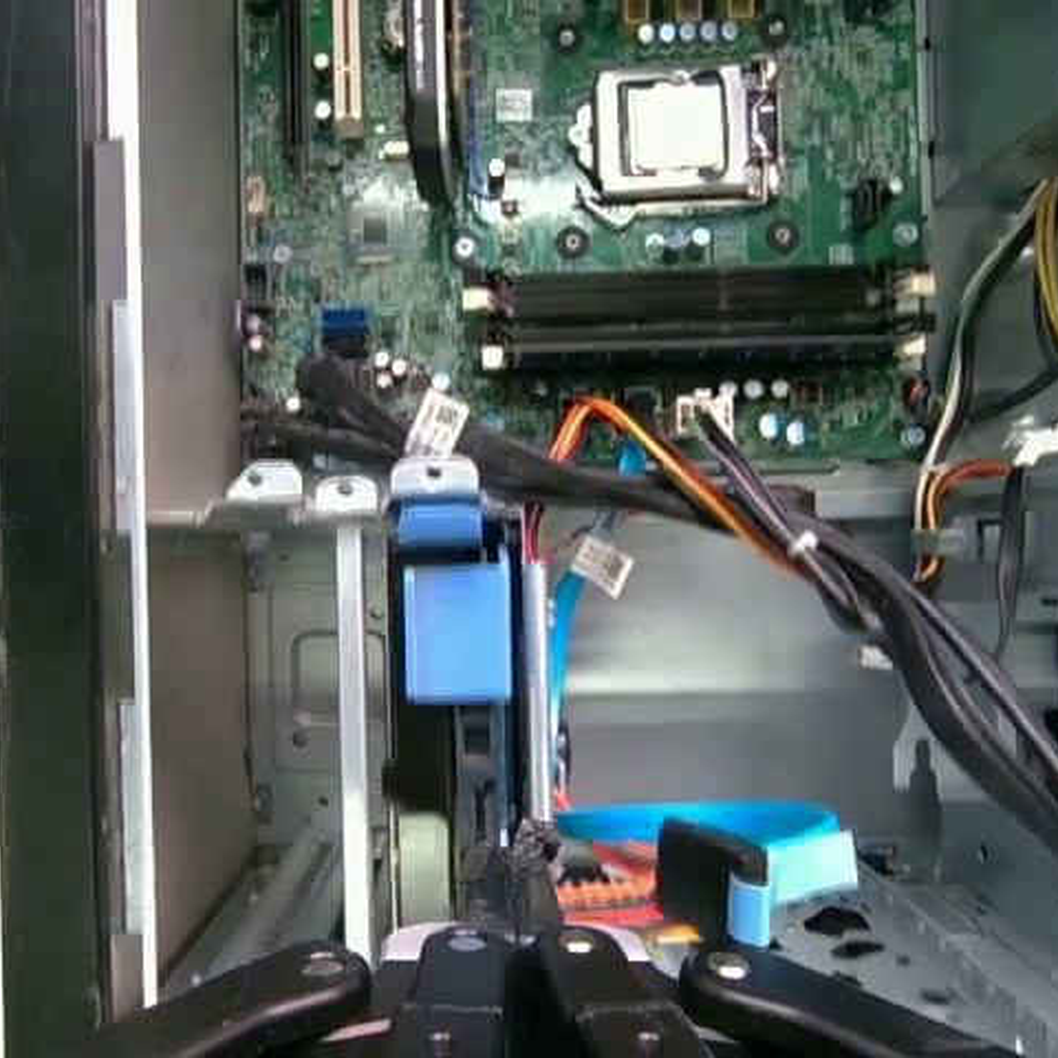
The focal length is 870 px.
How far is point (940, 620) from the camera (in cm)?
23.7
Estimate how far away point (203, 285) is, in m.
0.28
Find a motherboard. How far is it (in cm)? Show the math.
Position in the image: (519, 208)
Edge pixels: (245, 232), (924, 232)
Size in pixels = 924 - 245 = 679 px
Actual size ~ 24.3 cm
Distance = focal length * actual size / size in pixels = 870 * 24.3 / 679 = 31.1 cm
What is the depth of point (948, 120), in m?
0.31
